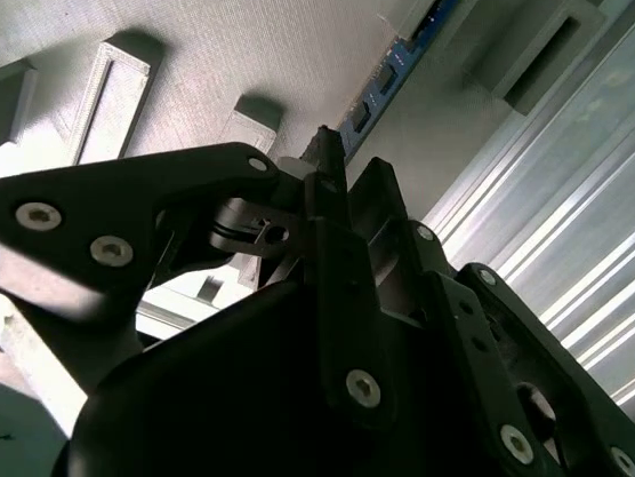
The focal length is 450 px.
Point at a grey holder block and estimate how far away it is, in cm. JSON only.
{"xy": [556, 22], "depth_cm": 12.9}
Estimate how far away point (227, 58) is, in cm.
15.8
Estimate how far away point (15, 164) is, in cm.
18.2
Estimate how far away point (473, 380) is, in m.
0.075
